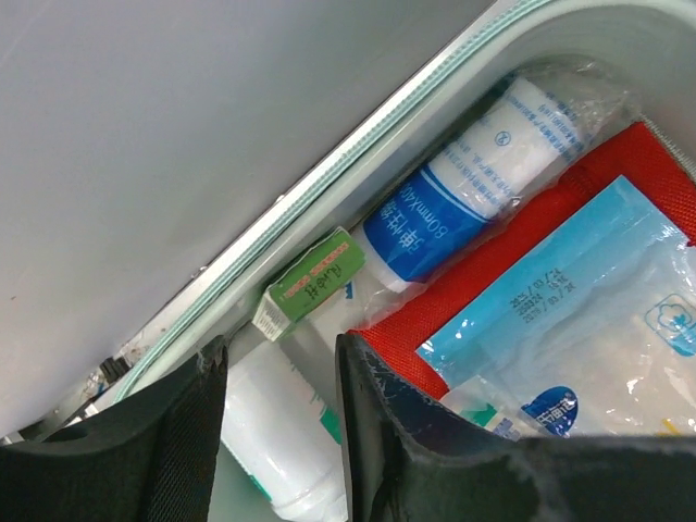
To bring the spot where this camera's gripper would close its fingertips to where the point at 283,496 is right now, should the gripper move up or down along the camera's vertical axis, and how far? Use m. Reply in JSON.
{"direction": "down", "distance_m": 0.069}

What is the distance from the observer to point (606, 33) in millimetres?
121

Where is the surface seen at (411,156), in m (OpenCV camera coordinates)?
(0.020, -0.034, 0.154)

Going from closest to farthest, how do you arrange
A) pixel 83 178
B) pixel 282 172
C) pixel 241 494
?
pixel 83 178 → pixel 241 494 → pixel 282 172

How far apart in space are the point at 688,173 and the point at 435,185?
8.2 centimetres

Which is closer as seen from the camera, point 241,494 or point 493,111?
point 493,111

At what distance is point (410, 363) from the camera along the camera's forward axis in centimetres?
19.1

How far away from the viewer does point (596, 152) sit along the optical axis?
16.3 centimetres

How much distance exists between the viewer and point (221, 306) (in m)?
0.142

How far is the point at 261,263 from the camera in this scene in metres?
0.134

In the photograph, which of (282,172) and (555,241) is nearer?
(555,241)

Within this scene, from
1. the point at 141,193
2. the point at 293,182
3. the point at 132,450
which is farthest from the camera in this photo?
the point at 293,182

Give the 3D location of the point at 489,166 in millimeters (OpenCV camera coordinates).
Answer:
(46, -31, 156)

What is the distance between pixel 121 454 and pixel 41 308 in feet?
0.497

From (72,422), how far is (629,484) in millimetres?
347

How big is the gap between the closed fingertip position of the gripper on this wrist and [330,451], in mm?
65

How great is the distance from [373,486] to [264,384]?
10.1cm

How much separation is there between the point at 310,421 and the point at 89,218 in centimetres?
11.3

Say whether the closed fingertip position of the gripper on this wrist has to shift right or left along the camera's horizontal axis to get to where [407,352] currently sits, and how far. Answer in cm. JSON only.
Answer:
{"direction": "right", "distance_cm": 4.2}

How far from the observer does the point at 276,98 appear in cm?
15.9

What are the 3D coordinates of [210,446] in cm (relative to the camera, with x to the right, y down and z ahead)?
(-3.3, 4.4, 10.9)

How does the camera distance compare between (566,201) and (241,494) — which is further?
(241,494)

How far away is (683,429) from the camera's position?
147mm

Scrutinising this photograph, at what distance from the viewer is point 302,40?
0.458 feet

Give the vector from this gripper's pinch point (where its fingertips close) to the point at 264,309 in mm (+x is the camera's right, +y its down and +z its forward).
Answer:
(-13, -8, 29)

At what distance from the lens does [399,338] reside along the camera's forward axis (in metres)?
0.192

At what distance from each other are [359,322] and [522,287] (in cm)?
6.8
